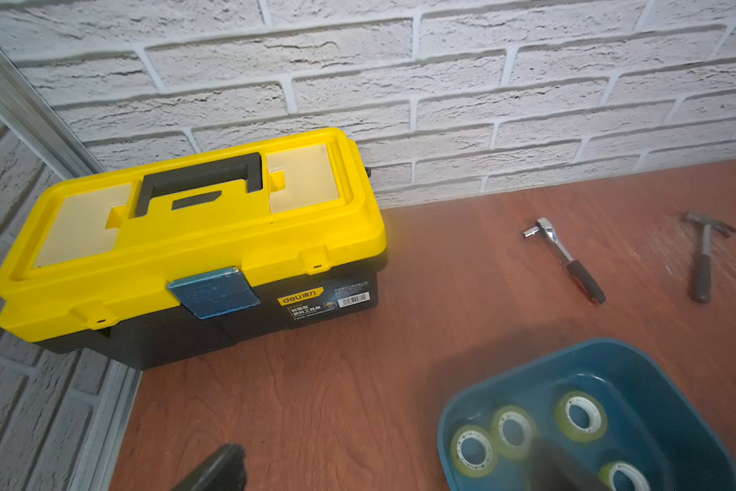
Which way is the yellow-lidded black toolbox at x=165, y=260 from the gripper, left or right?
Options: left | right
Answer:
left
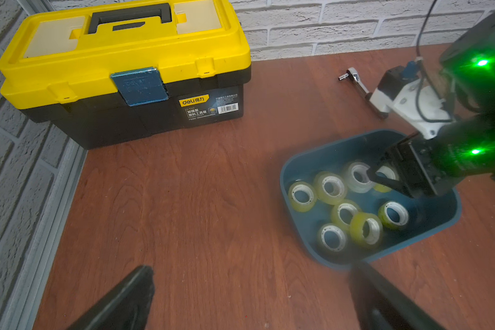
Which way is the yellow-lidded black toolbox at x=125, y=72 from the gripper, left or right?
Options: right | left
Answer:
left
